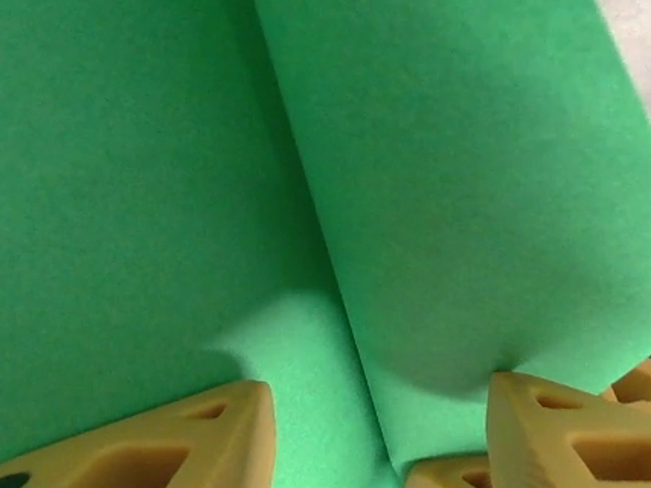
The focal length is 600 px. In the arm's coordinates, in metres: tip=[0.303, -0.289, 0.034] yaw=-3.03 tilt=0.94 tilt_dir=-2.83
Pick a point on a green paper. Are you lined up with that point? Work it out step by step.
Green paper: at (506, 221)
Going straight down, the gripper lands at: (293, 360)
Error right in the image ≈ 0.012 m
Error up in the image ≈ 0.030 m
Image right, in the arm's axes = (cos(yaw), sin(yaw)) = (cos(-3.03), sin(-3.03)) = (-0.994, -0.111)
Image up, in the arm's axes = (-sin(yaw), cos(yaw)) = (0.111, -0.994)
Move = error right · image right + error up · image up = 0.012 · (-0.994, -0.111) + 0.030 · (0.111, -0.994) = (-0.009, -0.031) m
Target = tip + move = (0.303, -0.289) + (-0.009, -0.031) = (0.294, -0.320) m
Distance to move = √((-0.009)² + (-0.031)²) = 0.032 m
Lined up (within 0.02 m)? 0.032 ≥ 0.02, so no
